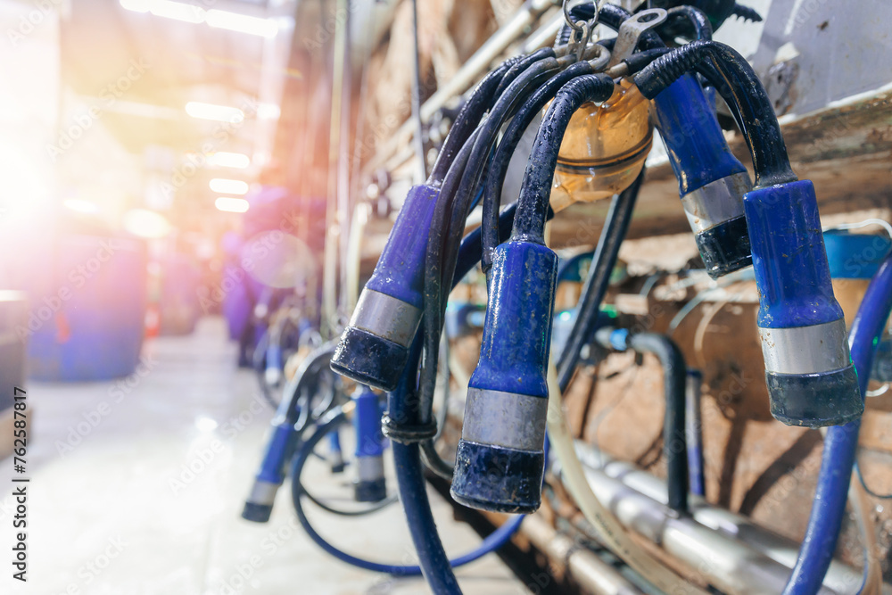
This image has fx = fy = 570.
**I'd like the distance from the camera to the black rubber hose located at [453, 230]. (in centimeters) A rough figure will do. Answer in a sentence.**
From the viewpoint of this photo, the black rubber hose located at [453, 230] is 36 cm away.

